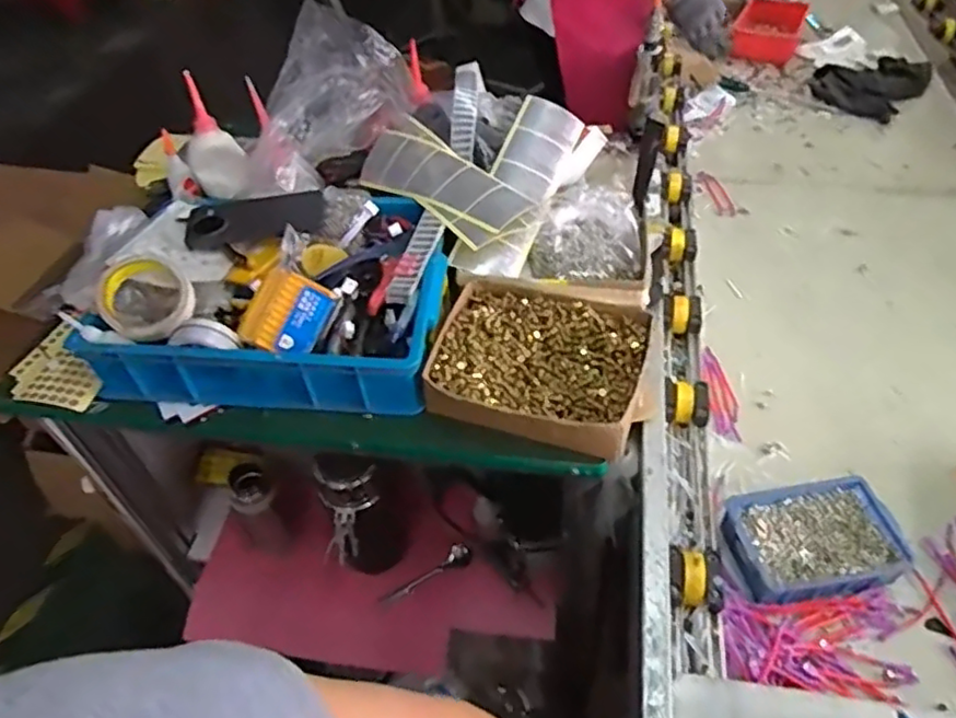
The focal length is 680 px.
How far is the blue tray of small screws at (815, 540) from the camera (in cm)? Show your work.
Edge pixels: (732, 554), (899, 526)
Actual size ≈ 16.4 cm
Size in pixels = sqrt((899 - 732)^2 + (554 - 526)^2) = 169 px
Distance from the camera = focal length * actual size / size in pixels = 680 * 16.4 / 169 = 66.0 cm
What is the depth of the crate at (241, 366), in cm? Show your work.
Edge pixels: (65, 345), (446, 260)
Actual size ≈ 45.9 cm
Size in pixels = sqrt((446 - 65)^2 + (345 - 260)^2) = 390 px
Distance from the camera = focal length * actual size / size in pixels = 680 * 45.9 / 390 = 80.0 cm
